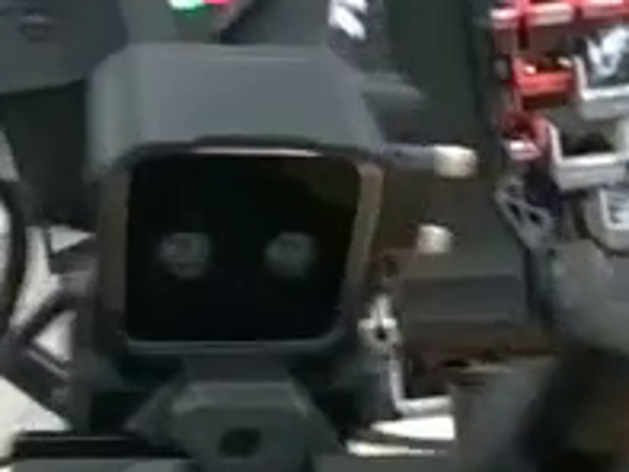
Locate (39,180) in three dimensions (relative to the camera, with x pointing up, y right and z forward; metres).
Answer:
(0.013, -0.063, 0.237)

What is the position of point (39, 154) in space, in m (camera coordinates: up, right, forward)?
(0.018, -0.063, 0.234)

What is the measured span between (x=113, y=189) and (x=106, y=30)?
6.8cm

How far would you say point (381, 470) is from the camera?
0.17 meters

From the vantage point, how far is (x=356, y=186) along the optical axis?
0.18 meters

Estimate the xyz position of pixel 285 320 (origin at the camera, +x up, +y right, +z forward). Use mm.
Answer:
(-16, -6, 196)

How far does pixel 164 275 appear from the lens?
18.6cm

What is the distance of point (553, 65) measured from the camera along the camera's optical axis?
2.09 m

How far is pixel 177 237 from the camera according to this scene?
0.596 feet

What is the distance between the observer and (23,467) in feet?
0.54

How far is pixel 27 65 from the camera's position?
0.23 m

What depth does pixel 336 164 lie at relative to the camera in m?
0.18

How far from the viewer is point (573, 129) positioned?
2.07 meters
